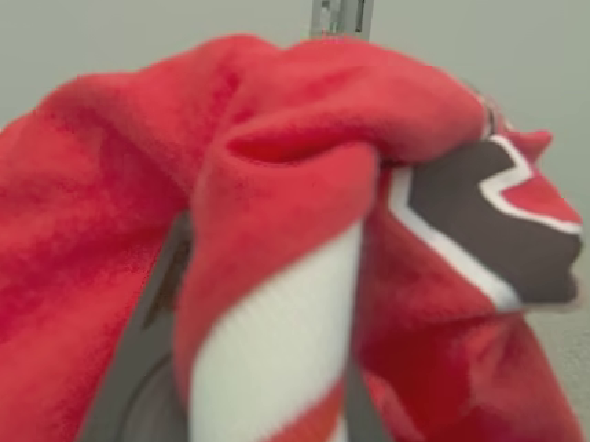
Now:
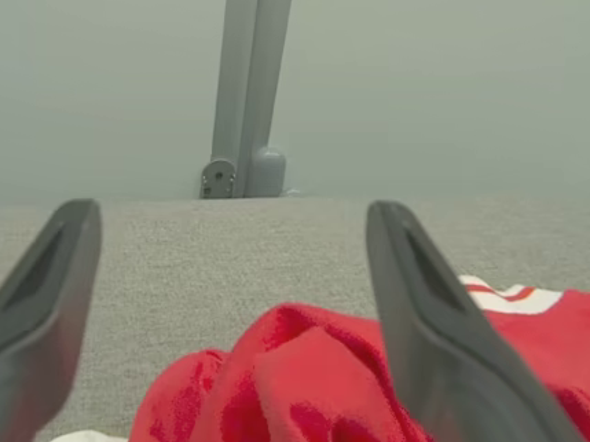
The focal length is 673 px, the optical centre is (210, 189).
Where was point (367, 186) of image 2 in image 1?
hidden
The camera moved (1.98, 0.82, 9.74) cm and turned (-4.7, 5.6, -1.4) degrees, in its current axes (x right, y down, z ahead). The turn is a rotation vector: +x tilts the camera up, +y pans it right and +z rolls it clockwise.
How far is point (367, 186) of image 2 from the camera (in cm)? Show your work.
Same point in image 1: hidden, so can't triangulate
Depth: about 78.6 cm
